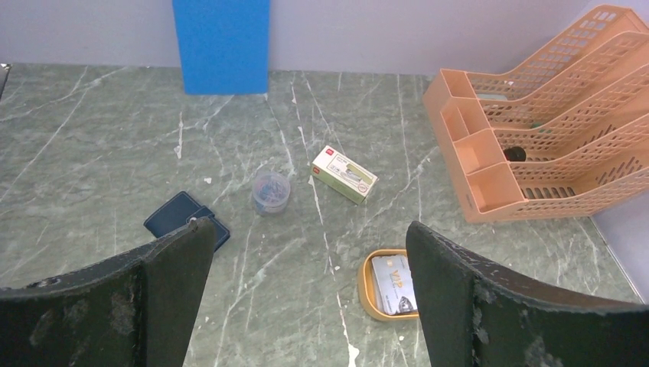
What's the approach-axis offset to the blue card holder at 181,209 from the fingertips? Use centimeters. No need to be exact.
20 centimeters
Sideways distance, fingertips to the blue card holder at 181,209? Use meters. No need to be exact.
0.21 meters left
